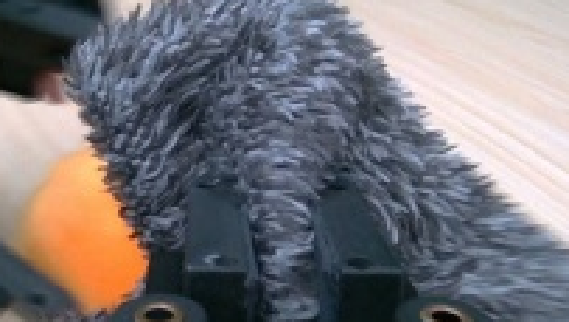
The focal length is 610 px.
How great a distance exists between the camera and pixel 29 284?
14.0 centimetres

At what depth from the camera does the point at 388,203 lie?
0.11 meters

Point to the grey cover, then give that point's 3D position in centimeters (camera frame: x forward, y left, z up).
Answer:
(312,144), at (10.1, -0.4, 0.3)

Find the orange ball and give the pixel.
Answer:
[79,228]

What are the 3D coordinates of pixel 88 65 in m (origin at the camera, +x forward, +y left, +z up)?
(0.117, 0.039, 0.019)

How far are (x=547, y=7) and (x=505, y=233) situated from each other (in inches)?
18.12

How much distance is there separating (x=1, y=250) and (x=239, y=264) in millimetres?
93

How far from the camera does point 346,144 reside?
4.27 inches

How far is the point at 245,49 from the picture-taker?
11.9 centimetres

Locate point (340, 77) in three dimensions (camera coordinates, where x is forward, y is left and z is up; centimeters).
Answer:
(11.6, -1.0, 1.6)

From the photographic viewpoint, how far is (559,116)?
39.4 cm

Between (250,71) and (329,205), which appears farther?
(250,71)

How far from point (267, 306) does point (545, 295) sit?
0.05 m

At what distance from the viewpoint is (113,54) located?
116mm

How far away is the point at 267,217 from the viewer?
0.297 ft

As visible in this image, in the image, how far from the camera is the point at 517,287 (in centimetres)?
10.5

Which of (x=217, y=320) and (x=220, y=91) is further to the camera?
(x=220, y=91)

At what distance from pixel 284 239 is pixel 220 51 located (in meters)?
0.04
